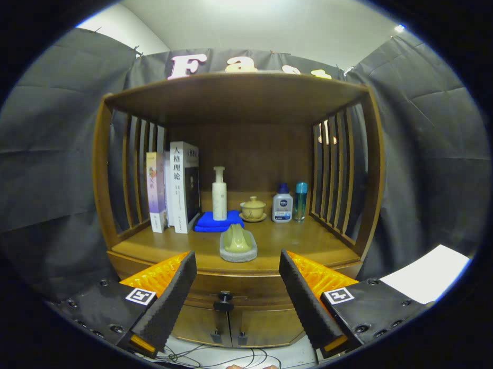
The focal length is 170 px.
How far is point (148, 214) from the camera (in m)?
0.463
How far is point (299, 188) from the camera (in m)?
0.503
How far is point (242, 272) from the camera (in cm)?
26.8
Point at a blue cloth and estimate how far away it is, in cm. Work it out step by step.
Location: (207, 225)
Endpoints: (196, 223), (242, 220)
Size in the image = sqrt((242 - 196)^2 + (223 - 220)^2) = 46 px
Physical size: about 12.8 cm
Distance from the camera = focal length * physical size / size in the image = 170 * 12.8 / 46 = 47.3 cm
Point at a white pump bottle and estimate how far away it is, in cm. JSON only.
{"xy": [219, 187], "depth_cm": 50.1}
